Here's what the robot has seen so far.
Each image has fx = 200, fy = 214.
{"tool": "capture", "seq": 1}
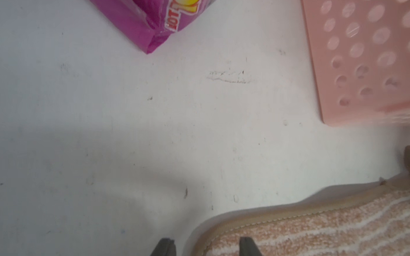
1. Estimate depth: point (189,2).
The depth is 4.1 inches.
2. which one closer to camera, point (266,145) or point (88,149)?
That's point (88,149).
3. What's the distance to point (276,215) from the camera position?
About 5.8 inches.
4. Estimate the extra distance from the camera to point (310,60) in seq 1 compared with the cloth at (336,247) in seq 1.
Point (310,60) in seq 1 is farther by 1.1 inches.
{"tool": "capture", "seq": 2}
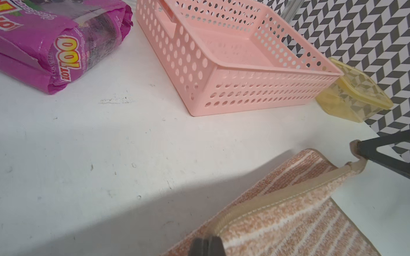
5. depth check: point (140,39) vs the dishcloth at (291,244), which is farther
Point (140,39), I'd say.
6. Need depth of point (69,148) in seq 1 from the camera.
3.9 inches, roughly.
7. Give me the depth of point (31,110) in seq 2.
The depth is 6.3 inches.
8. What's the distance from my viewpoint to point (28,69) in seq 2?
6.5 inches from the camera.
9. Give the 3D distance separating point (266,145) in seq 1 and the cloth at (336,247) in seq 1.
3.7 inches
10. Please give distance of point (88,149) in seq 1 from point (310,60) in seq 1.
Looks like 7.7 inches.
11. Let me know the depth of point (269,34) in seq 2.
Close to 20.1 inches.
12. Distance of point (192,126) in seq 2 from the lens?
9.6 inches.
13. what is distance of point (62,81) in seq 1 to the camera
4.0 inches from the camera.
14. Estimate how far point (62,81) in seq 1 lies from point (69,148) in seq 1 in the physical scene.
I get 1.4 inches.
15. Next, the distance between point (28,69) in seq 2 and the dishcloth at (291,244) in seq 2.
The distance is about 11.2 inches.
